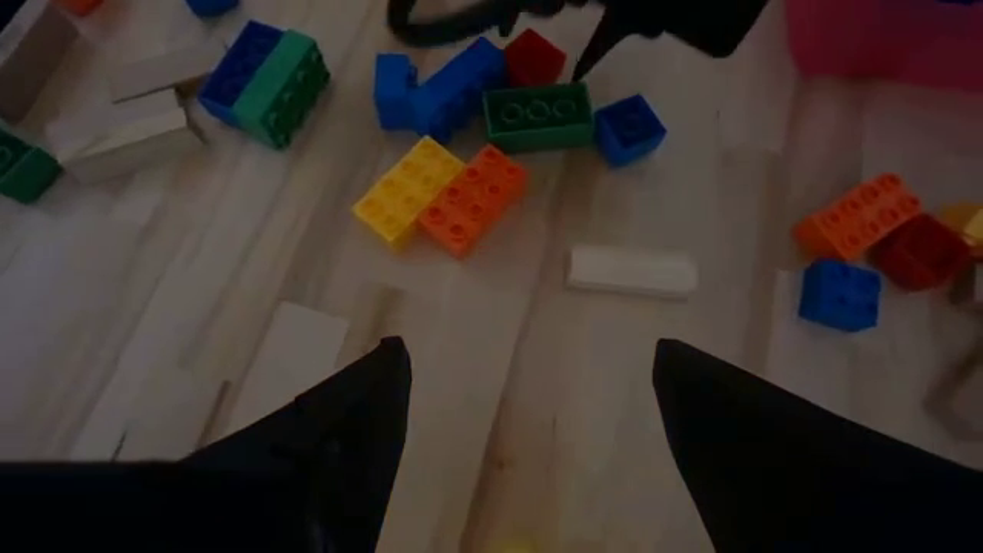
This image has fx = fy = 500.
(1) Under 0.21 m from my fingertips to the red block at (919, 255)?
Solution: no
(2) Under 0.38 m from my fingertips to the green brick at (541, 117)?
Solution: yes
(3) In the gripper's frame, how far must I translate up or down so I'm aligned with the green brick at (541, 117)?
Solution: up by 0.046 m
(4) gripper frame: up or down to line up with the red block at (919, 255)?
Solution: down
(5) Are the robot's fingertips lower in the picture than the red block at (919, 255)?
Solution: yes
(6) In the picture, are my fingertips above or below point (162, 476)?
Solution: above
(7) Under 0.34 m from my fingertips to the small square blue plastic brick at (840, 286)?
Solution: yes
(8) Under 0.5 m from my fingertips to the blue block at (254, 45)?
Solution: yes
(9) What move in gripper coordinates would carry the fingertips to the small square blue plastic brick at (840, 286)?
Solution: right by 0.183 m / down by 0.042 m / forward by 0.162 m
